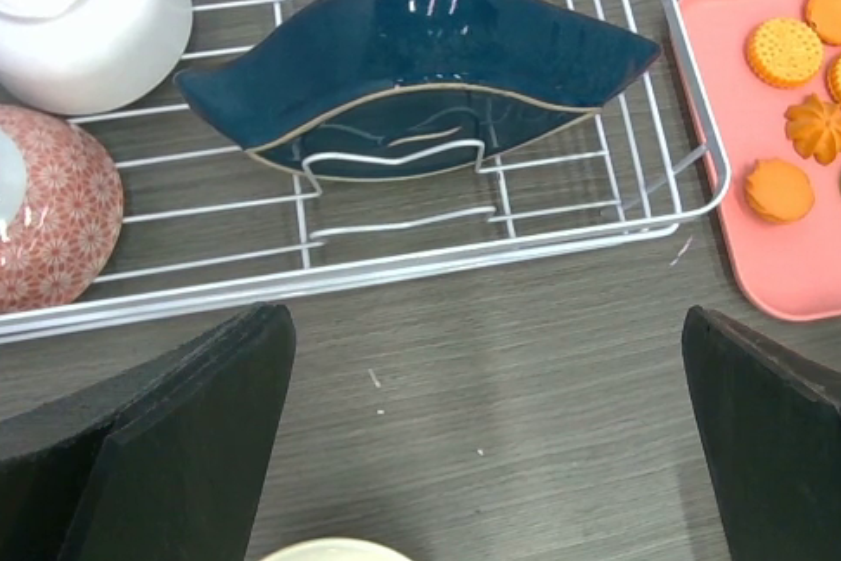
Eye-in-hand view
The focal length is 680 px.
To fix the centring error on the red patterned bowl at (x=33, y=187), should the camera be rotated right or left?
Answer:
left
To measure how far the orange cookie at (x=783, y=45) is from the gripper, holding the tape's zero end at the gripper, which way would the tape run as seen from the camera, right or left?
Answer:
right
